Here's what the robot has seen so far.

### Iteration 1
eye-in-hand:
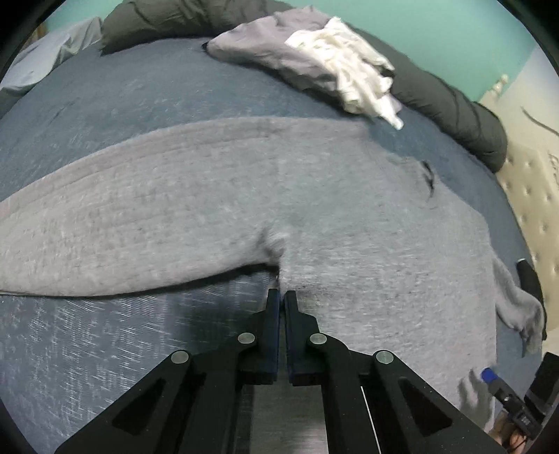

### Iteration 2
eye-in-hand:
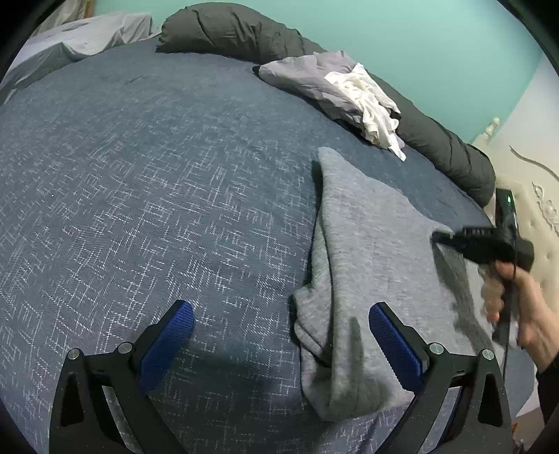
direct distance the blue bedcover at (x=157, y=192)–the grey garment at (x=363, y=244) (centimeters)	18.4
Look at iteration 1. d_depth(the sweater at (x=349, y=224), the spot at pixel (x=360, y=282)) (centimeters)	3.2
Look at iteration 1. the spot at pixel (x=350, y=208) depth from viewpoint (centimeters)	21.6
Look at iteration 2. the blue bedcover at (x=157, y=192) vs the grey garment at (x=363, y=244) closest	blue bedcover
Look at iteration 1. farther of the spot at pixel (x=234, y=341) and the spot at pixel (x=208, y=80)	spot at pixel (x=208, y=80)
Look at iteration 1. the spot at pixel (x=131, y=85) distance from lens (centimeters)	24.0
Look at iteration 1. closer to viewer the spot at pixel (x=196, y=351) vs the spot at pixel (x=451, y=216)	spot at pixel (x=196, y=351)
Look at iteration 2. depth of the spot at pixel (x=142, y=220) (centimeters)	14.0
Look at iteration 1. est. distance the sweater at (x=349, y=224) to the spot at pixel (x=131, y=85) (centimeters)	42.4
